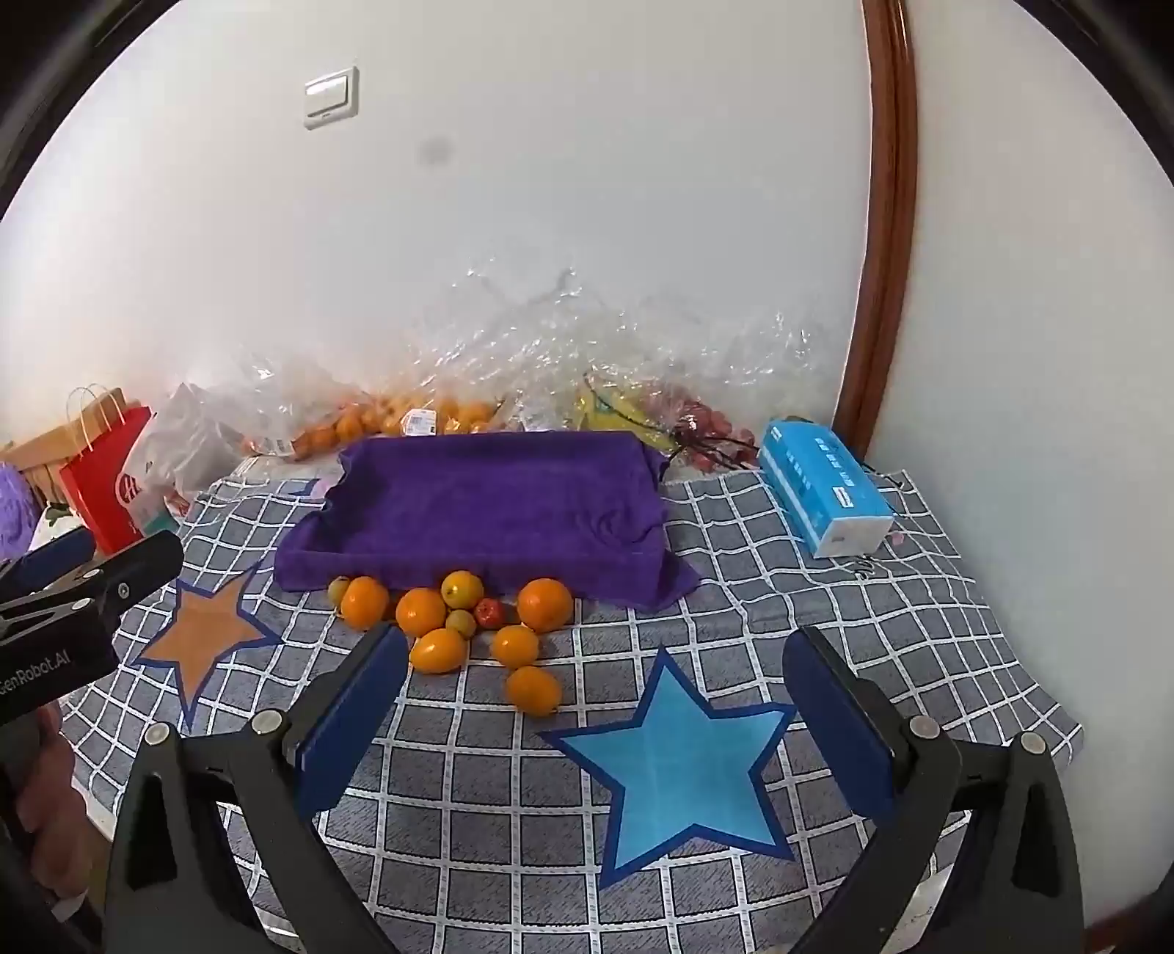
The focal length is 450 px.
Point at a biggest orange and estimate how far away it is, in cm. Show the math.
Location: (544, 601)
Opposite edges: (517, 605), (573, 605)
Apparent size = 573 - 517 = 56 px
Actual size ≈ 4.1 cm
Depth = focal length * actual size / apparent size = 450 * 4.1 / 56 = 32.9 cm
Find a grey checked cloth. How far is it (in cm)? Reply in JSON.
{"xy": [467, 833], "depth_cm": 20.6}
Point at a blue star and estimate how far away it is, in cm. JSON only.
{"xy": [682, 766], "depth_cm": 24.5}
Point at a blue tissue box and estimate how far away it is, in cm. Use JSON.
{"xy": [825, 492], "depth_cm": 38.3}
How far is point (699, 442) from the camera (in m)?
0.52
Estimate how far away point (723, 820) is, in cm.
21.3
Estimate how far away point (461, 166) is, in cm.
44.6
